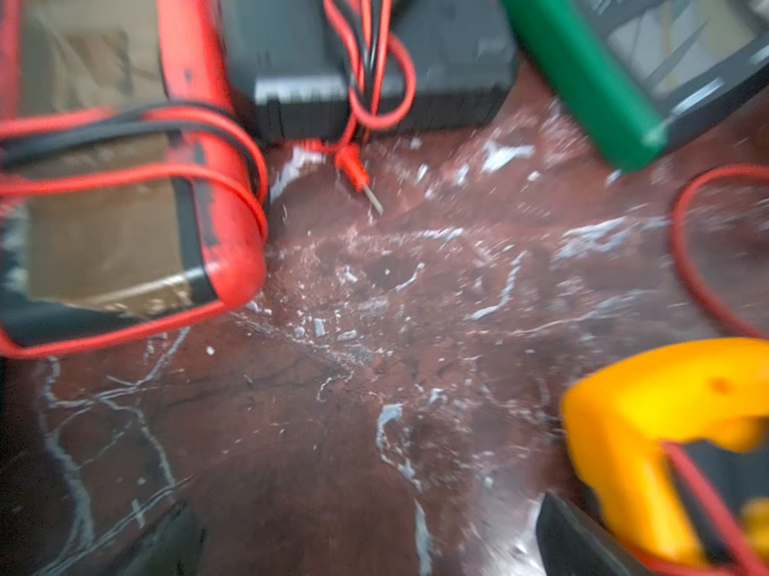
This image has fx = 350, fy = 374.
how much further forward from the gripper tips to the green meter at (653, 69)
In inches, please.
It's 4.3 in.
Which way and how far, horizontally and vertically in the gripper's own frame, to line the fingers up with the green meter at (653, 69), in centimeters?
It's 11.7 cm to the right and 10.7 cm up in the gripper's frame.
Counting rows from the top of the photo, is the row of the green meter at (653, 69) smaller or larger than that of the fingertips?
The row number is smaller for the green meter at (653, 69).
